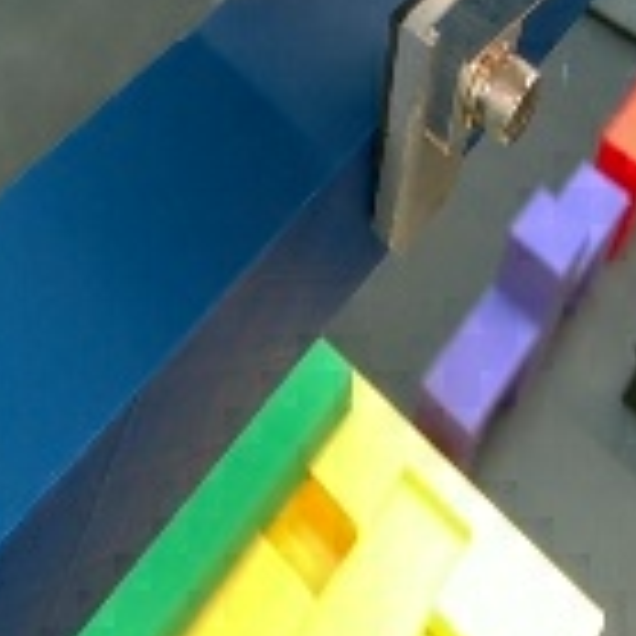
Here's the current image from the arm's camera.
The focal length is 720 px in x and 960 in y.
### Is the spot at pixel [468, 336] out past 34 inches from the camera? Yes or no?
No

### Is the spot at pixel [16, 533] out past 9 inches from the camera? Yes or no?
No

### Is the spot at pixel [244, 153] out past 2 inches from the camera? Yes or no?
Yes

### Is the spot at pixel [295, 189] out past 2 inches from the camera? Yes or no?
Yes

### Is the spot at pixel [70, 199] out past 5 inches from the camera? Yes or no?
No

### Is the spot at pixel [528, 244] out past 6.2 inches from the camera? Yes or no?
Yes

